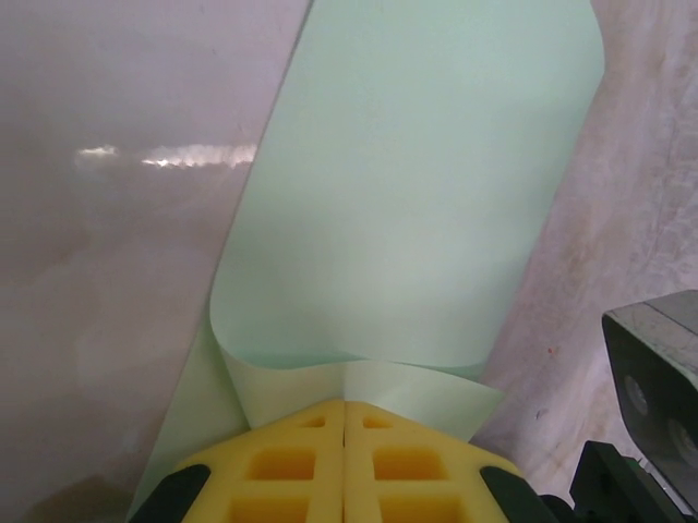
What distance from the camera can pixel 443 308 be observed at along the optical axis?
0.366ft

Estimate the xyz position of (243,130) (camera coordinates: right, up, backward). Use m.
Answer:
(-0.014, 0.020, -0.063)

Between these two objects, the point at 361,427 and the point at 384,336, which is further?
the point at 384,336

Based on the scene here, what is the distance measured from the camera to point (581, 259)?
17.0 centimetres

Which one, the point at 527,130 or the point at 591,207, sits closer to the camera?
the point at 527,130

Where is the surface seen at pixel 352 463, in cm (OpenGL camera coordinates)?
(0.2, -3.0, -6.5)

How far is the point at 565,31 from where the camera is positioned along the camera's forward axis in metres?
0.12

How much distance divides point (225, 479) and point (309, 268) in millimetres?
36

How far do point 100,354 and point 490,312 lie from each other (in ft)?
0.35

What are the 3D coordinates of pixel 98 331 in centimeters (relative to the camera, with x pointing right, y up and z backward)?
(-3.2, -0.9, -5.7)

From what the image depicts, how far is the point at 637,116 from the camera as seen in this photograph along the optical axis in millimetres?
172

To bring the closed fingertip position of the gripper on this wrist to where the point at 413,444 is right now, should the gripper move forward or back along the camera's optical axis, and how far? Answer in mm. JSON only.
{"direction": "back", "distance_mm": 23}

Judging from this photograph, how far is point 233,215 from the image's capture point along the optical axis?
6.6 centimetres

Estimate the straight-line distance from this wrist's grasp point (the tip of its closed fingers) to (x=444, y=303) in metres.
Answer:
0.04

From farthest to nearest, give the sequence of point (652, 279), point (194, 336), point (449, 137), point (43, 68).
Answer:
point (652, 279) > point (449, 137) > point (194, 336) > point (43, 68)

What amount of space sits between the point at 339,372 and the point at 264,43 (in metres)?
0.06

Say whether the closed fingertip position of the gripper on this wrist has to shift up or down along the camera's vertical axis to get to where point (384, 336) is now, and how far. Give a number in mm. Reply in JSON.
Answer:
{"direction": "up", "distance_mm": 18}

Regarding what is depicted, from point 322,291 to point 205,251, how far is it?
0.03 meters

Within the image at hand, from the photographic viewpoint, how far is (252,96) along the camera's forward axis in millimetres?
63

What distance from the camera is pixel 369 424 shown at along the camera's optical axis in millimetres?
81

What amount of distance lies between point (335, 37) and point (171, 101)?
3.0 centimetres

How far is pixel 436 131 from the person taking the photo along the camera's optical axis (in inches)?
3.62

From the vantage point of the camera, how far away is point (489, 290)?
0.411 ft

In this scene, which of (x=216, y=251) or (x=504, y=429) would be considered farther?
(x=504, y=429)

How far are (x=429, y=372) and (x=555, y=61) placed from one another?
93mm

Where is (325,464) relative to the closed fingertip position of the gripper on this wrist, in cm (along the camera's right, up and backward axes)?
(-0.3, 0.4, 2.9)

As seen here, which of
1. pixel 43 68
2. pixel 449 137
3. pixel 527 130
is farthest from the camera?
pixel 527 130
